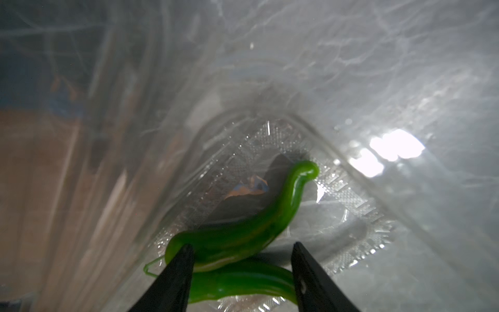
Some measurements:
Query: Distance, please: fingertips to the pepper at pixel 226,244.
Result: Approximately 1.3 centimetres
